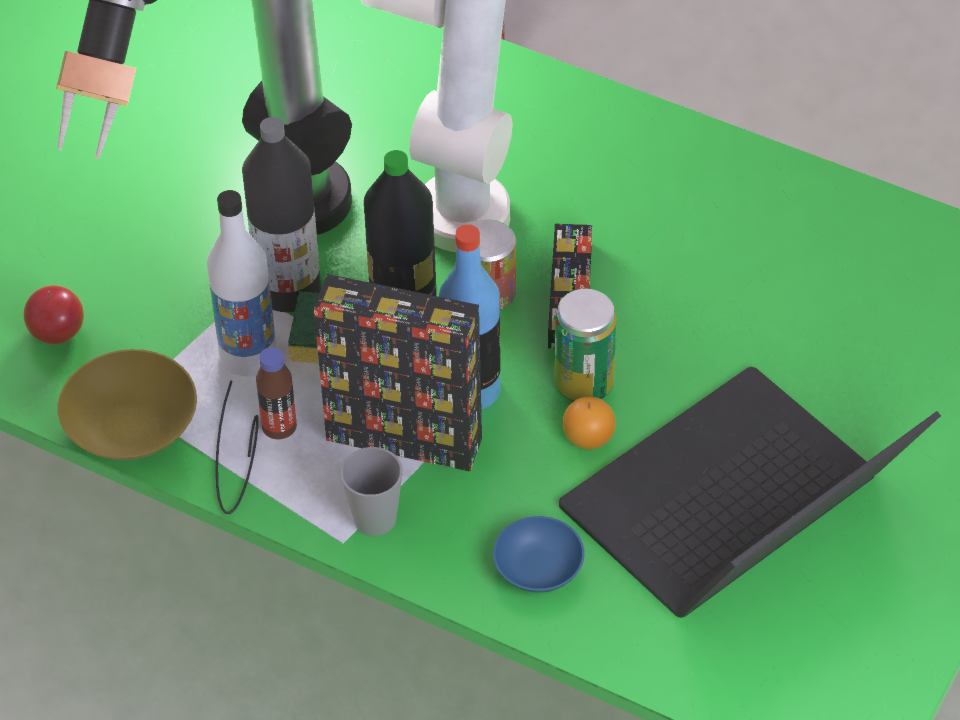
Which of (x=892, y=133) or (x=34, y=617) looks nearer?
(x=34, y=617)

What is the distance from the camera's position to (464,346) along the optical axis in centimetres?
337.1

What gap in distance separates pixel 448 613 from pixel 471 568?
7.3cm

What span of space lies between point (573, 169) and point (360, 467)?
64.0cm

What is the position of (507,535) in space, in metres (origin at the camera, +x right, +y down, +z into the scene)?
(0.034, 0.218, 3.473)

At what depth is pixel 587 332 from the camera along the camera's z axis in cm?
352.2

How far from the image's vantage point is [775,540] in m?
3.306

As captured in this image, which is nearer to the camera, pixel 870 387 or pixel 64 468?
pixel 870 387

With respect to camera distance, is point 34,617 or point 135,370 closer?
point 135,370

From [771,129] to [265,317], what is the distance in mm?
1689

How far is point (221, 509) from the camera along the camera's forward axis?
3.529 m

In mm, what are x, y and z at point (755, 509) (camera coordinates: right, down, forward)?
(345, 187, 3506)

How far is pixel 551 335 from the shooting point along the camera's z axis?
367.2cm

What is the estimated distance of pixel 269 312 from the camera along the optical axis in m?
3.608

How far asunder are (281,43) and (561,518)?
702 millimetres

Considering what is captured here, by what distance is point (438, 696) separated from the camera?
14.075 feet

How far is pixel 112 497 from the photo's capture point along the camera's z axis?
4541 mm
